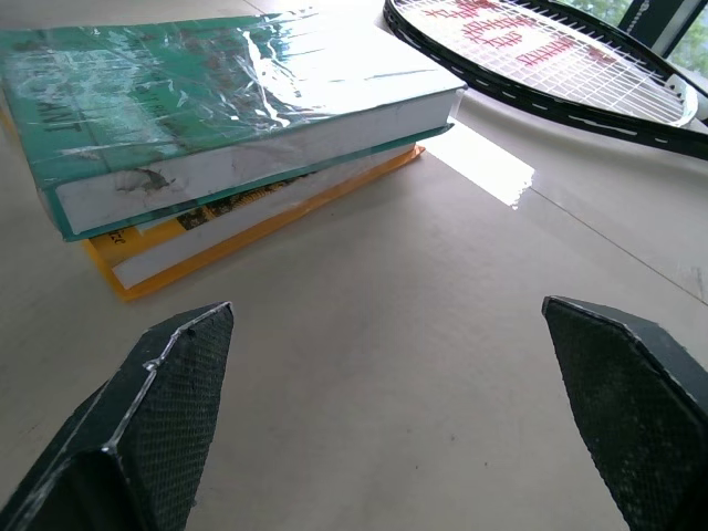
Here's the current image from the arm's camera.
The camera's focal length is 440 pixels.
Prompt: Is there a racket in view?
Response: Yes, a strung racket is partly visible at the top right.

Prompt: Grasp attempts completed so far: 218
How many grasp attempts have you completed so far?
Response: 218 grasp attempts

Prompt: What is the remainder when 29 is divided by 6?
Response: The remainder is 5, because 6 times 4 is 24 and 29 minus 24 is 5.

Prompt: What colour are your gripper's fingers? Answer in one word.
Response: Black

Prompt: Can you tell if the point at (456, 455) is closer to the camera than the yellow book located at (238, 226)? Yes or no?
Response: Yes

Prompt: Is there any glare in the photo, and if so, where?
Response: Yes, bright light glares off the shiny cover of the top book and a patch of the surface near the racket.

